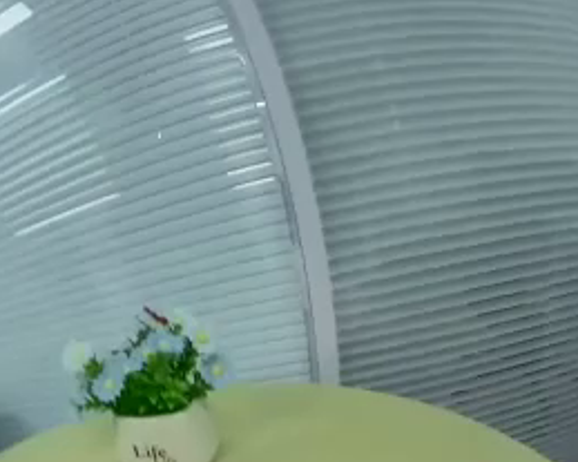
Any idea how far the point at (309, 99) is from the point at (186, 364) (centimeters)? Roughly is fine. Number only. 41
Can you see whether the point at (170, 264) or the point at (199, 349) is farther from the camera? point at (170, 264)
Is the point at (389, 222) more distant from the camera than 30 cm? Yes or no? Yes
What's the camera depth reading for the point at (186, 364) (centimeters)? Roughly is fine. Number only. 30
